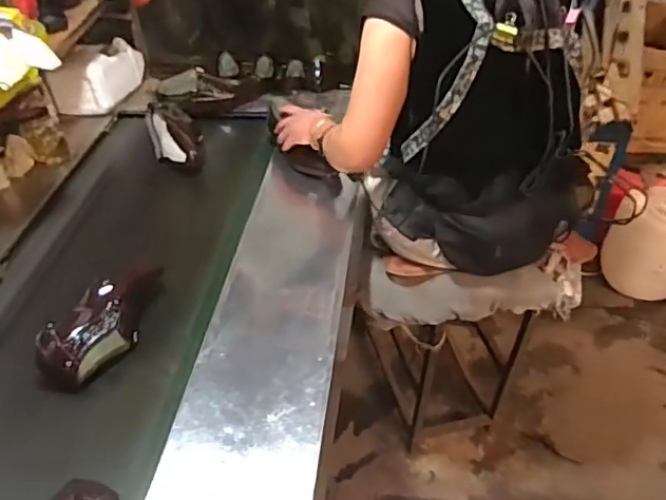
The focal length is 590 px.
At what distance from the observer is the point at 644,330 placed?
7.173ft

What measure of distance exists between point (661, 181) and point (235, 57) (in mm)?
1852

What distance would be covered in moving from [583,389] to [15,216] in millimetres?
2025

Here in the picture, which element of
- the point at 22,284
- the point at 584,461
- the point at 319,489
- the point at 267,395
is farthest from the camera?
the point at 584,461

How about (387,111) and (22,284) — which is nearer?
(387,111)

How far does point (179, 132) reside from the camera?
1881 mm

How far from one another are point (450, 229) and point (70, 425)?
2.759ft

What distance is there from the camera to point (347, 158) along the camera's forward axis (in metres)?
1.25

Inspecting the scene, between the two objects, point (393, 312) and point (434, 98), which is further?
point (393, 312)

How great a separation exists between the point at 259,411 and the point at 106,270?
78.3 cm

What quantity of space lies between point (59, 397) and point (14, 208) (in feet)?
3.88

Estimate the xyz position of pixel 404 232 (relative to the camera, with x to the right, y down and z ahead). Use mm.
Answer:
(158, -30, 1281)

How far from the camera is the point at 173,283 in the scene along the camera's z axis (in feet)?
4.32

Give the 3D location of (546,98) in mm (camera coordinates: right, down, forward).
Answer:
(389, -266, 1089)

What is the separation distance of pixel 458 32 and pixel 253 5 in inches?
53.84

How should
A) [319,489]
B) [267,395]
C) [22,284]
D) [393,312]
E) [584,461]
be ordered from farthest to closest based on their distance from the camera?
1. [584,461]
2. [22,284]
3. [393,312]
4. [267,395]
5. [319,489]

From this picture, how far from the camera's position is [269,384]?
3.231 ft

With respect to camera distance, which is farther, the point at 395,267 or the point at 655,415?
the point at 655,415

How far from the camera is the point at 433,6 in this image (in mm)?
1093

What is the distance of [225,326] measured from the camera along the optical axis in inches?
44.40

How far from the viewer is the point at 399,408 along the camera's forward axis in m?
2.04

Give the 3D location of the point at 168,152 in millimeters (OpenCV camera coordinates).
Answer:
(-506, -287, 1926)

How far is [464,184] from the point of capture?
116.5 centimetres
